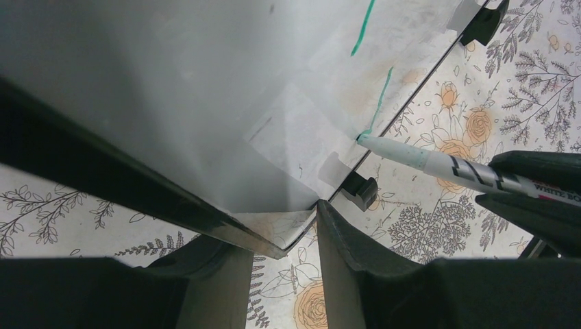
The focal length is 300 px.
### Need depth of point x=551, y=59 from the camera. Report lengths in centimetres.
Approx. 26.2 cm

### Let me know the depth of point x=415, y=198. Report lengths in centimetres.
Approx. 21.8 cm

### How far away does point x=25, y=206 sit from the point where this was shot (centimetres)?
Approx. 14.5 cm

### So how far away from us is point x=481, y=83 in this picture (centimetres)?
Approx. 23.7 cm

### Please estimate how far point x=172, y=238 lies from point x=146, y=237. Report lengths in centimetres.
Approx. 1.4 cm

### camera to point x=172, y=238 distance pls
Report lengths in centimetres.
Approx. 16.6 cm

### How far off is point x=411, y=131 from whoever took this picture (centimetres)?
Approx. 21.6 cm

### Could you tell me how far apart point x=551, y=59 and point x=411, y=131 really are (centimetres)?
Approx. 16.8 cm

